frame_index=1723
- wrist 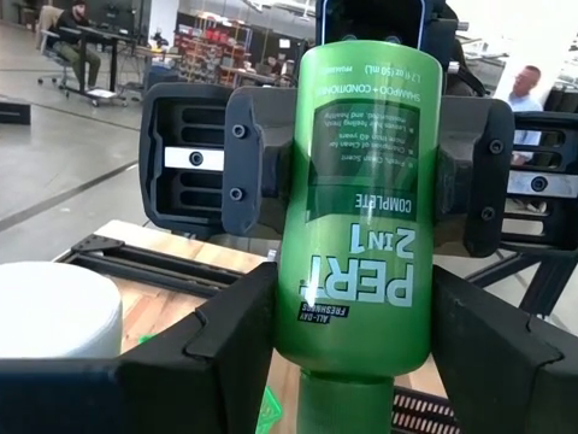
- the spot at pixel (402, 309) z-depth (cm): 9
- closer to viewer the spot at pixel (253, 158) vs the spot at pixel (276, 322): spot at pixel (276, 322)
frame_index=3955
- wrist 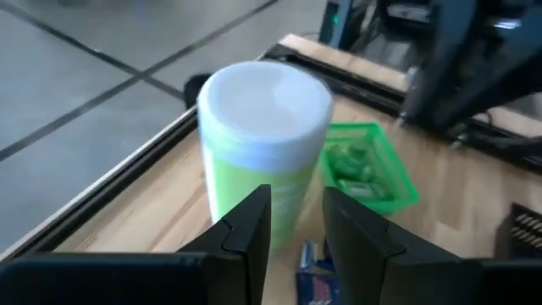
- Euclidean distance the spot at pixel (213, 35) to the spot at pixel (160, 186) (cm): 249
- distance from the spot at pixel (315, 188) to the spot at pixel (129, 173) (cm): 27
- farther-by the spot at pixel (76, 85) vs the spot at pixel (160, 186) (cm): 149
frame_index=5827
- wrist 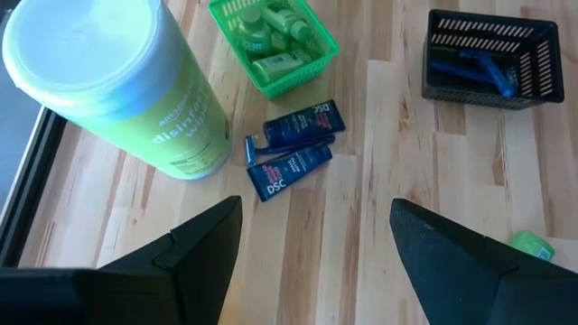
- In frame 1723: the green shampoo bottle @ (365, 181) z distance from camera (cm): 9
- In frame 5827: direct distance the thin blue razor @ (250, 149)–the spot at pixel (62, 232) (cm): 26
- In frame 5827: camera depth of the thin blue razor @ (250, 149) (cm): 37
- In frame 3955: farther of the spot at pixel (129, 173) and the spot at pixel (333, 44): spot at pixel (333, 44)
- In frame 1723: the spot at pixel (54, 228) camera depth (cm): 256
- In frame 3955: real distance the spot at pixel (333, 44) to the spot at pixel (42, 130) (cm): 178
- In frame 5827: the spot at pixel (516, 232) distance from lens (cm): 35
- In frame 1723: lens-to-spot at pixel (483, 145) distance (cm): 14
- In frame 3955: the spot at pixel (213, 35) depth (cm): 256
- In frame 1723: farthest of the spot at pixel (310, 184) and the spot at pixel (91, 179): spot at pixel (91, 179)
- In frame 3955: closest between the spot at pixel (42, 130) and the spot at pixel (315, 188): spot at pixel (315, 188)
